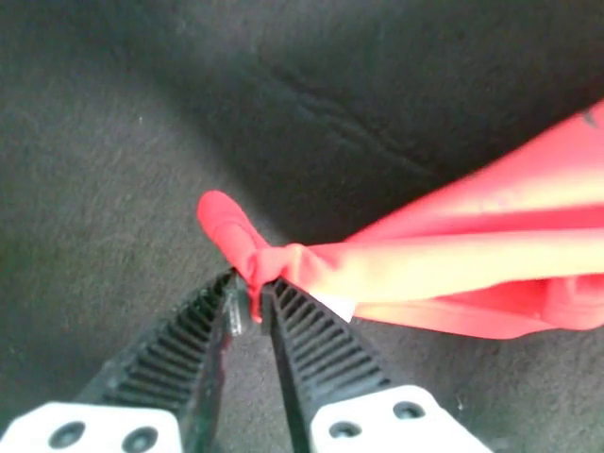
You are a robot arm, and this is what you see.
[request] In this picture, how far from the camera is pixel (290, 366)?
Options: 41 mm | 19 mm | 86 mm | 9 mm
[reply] 86 mm
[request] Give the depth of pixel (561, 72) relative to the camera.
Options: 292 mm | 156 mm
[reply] 156 mm
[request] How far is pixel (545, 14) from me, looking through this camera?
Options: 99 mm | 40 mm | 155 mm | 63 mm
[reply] 155 mm
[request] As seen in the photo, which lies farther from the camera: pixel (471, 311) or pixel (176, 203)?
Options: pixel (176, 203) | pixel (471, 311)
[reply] pixel (176, 203)
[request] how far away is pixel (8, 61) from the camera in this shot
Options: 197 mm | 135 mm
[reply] 197 mm
